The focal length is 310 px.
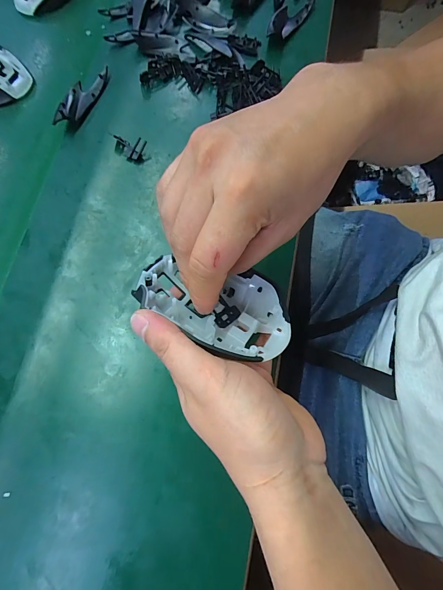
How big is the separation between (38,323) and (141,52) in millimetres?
365

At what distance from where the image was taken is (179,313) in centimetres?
24.1

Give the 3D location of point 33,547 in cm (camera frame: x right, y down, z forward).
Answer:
(-16.2, 21.8, 26.8)

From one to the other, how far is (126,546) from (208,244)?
0.909 feet

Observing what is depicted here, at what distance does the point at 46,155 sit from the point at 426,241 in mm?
499

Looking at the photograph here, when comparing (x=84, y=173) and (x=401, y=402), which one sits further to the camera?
(x=84, y=173)

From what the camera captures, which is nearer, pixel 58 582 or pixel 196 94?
pixel 58 582

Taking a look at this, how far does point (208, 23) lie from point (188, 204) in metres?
0.40

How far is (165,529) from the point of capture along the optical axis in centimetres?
27.3

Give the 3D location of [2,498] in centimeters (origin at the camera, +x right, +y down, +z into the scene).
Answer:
(-19.5, 18.1, 27.6)

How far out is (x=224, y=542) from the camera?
26.9 centimetres

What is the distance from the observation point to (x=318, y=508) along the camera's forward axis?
163mm

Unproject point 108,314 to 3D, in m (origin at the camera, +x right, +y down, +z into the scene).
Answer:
(-0.118, 0.020, 0.324)

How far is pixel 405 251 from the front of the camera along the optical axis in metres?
0.40

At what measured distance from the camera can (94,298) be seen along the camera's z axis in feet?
1.07

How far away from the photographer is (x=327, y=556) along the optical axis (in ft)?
0.51

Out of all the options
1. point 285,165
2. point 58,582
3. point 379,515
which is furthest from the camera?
point 379,515

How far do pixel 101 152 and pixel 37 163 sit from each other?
0.07 m

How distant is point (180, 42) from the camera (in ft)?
1.33

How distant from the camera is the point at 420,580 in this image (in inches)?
21.04

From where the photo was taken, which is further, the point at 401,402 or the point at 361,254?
the point at 361,254

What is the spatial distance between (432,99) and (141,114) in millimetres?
306

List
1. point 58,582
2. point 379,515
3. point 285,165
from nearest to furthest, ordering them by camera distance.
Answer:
point 285,165
point 58,582
point 379,515
